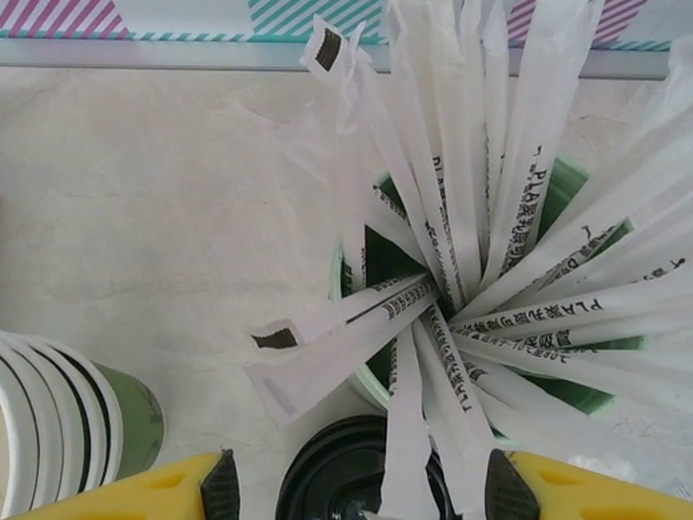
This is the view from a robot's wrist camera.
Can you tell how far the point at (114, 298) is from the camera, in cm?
approximately 32.0 cm
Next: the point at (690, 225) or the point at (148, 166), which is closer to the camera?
the point at (690, 225)
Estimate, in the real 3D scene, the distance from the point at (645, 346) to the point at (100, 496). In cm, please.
approximately 16.1 cm
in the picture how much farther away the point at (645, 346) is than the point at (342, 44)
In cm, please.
approximately 3.9 cm
